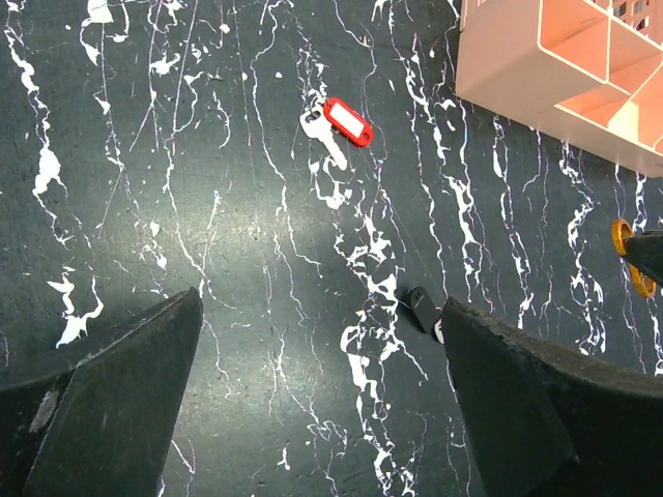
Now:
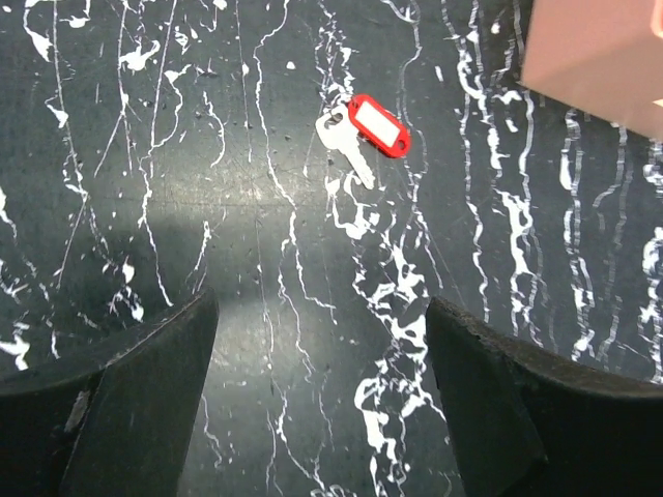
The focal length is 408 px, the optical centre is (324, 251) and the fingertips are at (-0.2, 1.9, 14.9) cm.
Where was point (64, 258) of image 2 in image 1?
[104, 215]
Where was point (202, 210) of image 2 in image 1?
[213, 181]
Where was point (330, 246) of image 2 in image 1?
[315, 214]
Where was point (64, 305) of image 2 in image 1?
[103, 253]
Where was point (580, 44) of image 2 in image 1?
[493, 61]
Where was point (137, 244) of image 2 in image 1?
[161, 206]
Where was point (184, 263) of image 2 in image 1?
[199, 222]
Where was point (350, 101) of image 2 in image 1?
[324, 103]
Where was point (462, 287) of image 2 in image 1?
[422, 252]
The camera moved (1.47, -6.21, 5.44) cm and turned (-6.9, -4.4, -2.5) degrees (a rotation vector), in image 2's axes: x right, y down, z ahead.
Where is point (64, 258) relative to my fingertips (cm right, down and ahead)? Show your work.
Match in image 1: (104, 215)
Lens distortion: small
With the camera's turn undone = (104, 215) rotated by (6.9, 4.4, 2.5) degrees = (142, 158)
Disparity in y = 158 − 258 = -100 px
Pixels from centre = 158 − 251 = -93 px
Depth = (focal length × move down − pixels from centre × move ahead) / disparity = (408 × (-6.21) − (-93) × 5.44) / (-100) = (-2533.68 − (-505.92)) / (-100) = -2027.76 / (-100) = 20.3 cm
Right of the camera = (x − centre x) × depth / focal length = (64 − 324) × 20.3 / 408 = -12.9 cm
Down from the camera = (y − centre y) × depth / focal length = (258 − 251) × 20.3 / 408 = 0.3 cm
From the fingertips = (right, down, depth) − fingertips = (-12.9, 0.3, 20.3) − (-0.2, 1.9, 14.9) = (-12.7, -1.6, 5.4) cm
Between the fingers? no
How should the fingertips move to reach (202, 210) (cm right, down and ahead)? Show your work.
Match in image 1: (213, 181)
Lens distortion: small
With the camera's turn undone = (213, 181) rotated by (6.9, 4.4, 2.5) degrees = (248, 127)
Disparity in y = 127 − 210 = -83 px
Pixels from centre = 127 − 251 = -124 px
Depth = (focal length × move down − pixels from centre × move ahead) / disparity = (408 × (-6.21) − (-124) × 5.44) / (-83) = (-2533.68 − (-674.56)) / (-83) = -1859.12 / (-83) = 22.4 cm
Right of the camera = (x − centre x) × depth / focal length = (202 − 324) × 22.4 / 408 = -6.7 cm
Down from the camera = (y − centre y) × depth / focal length = (210 − 251) × 22.4 / 408 = -2.3 cm
From the fingertips = (right, down, depth) − fingertips = (-6.7, -2.3, 22.4) − (-0.2, 1.9, 14.9) = (-6.5, -4.2, 7.5) cm
Between the fingers? no
